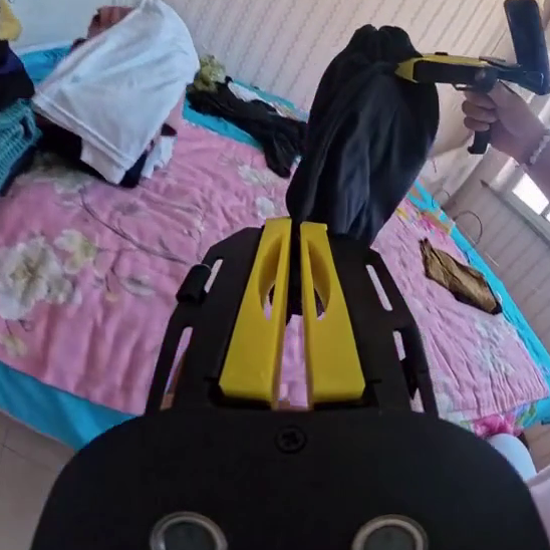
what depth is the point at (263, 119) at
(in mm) 1023 millimetres
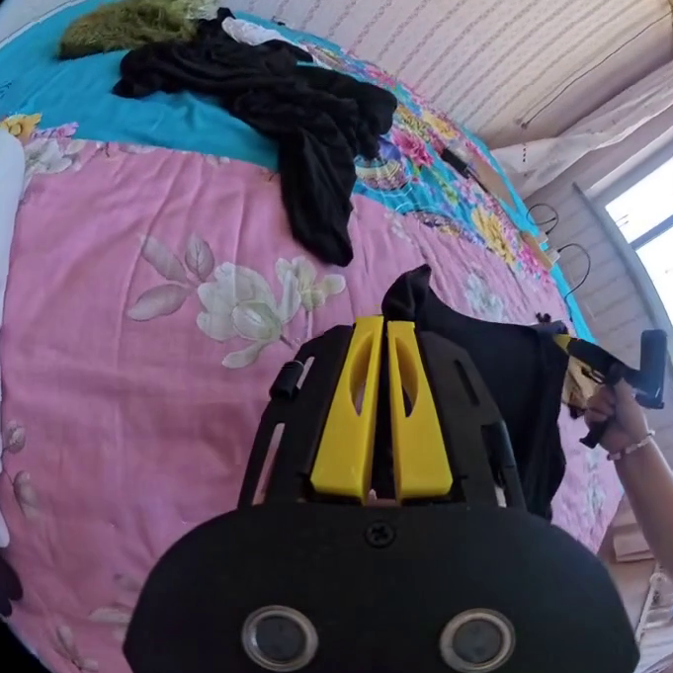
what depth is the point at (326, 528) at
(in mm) 50 millimetres
